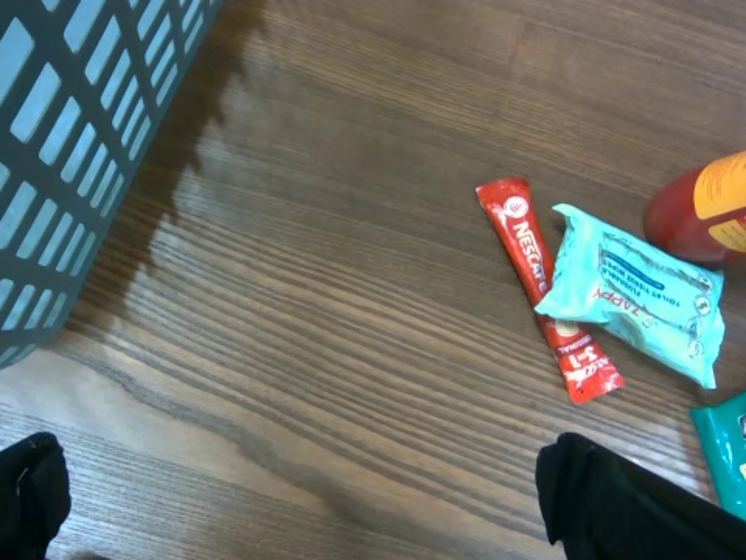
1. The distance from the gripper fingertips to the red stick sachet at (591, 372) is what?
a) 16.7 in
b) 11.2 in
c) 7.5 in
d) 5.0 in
b)
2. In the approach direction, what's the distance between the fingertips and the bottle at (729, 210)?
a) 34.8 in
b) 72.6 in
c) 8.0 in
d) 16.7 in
c)
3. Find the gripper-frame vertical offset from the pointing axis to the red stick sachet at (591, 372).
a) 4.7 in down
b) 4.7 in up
a)
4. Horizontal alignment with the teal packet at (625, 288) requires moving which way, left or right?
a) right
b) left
a)
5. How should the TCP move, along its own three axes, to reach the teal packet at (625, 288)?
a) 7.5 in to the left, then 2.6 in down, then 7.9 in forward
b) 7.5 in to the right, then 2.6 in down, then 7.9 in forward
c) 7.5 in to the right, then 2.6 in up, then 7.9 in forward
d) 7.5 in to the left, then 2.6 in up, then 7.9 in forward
b)
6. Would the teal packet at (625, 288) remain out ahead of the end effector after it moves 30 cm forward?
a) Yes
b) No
b)
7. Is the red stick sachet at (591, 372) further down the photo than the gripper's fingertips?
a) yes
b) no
b)
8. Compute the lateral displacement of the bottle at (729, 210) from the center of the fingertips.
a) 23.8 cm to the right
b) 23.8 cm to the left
a)
